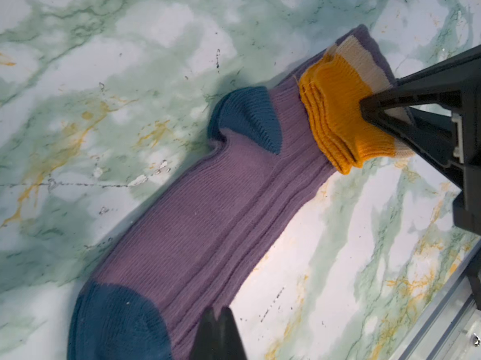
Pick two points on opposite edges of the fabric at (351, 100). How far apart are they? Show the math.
Actual size ≈ 8.0 cm
Endpoints: (334, 46), (370, 158)
Size in pixels = √((370 − 334)² + (158 − 46)²) = 118 px
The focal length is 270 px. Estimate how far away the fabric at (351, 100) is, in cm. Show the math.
Depth = focal length × actual size ÷ size in pixels = 270 × 8.0 ÷ 118 = 18.3 cm
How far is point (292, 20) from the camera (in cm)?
20.8
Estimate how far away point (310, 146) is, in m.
0.20
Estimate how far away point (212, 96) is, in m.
0.18
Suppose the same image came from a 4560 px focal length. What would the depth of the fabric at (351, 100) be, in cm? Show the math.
Depth = focal length × actual size ÷ size in pixels = 4560 × 8.0 ÷ 118 = 309.2 cm
